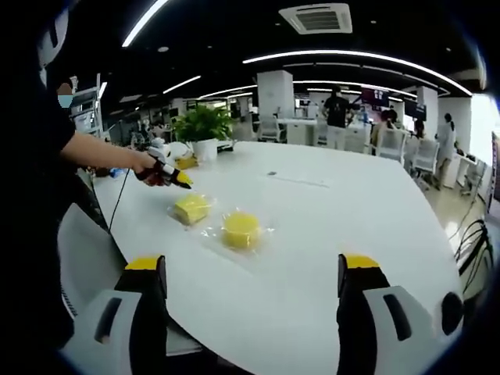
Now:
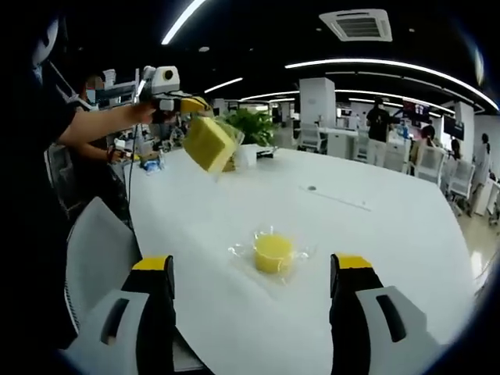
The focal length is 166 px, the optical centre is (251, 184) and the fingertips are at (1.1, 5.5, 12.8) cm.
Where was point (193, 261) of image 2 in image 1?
[171, 249]
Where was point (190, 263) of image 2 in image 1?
[168, 251]
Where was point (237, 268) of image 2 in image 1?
[211, 248]
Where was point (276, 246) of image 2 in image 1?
[243, 222]
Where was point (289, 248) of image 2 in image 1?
[255, 224]
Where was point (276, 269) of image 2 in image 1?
[246, 244]
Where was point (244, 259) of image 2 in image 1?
[216, 240]
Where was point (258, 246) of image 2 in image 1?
[226, 225]
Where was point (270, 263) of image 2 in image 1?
[239, 239]
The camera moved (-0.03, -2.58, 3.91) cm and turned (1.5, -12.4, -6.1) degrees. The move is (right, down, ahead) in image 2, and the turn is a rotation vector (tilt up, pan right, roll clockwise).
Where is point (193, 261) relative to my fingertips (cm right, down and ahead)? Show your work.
Same point in image 1: (171, 249)
Lens distortion: too large to triangulate
Estimated depth ≈ 31.7 cm
Right of the camera ≈ -12.6 cm
Down from the camera ≈ 16.7 cm
Offset = (right, down, depth) − fingertips = (-12.6, 16.7, 31.7) − (1.1, 5.5, 12.8) = (-13.7, 11.2, 18.9) cm
Between the fingers? no
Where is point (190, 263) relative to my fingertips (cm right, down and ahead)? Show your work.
Same point in image 1: (168, 251)
Lens distortion: too large to triangulate
Estimated depth ≈ 31.1 cm
Right of the camera ≈ -13.2 cm
Down from the camera ≈ 17.1 cm
Offset = (right, down, depth) − fingertips = (-13.2, 17.1, 31.1) − (1.1, 5.5, 12.8) = (-14.3, 11.6, 18.3) cm
Between the fingers? no
